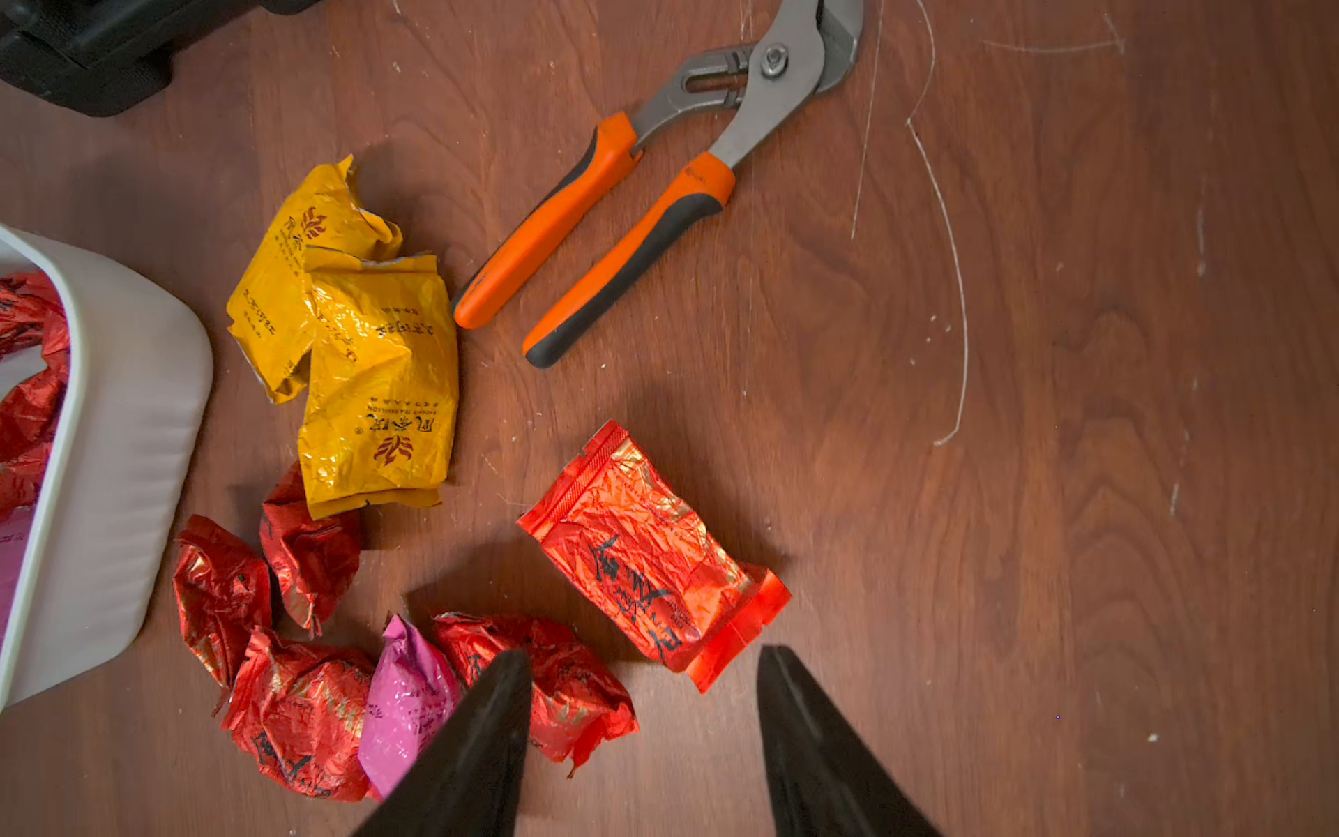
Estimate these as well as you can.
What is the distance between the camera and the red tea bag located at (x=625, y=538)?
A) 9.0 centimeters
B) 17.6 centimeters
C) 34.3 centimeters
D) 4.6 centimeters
B
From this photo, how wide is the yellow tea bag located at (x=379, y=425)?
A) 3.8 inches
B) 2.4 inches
B
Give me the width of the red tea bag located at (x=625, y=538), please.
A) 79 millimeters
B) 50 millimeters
B
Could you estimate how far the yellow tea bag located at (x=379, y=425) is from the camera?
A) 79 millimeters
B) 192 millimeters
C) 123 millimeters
B
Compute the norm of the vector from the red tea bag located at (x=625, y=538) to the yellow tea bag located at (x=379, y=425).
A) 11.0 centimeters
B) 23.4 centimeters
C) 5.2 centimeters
A
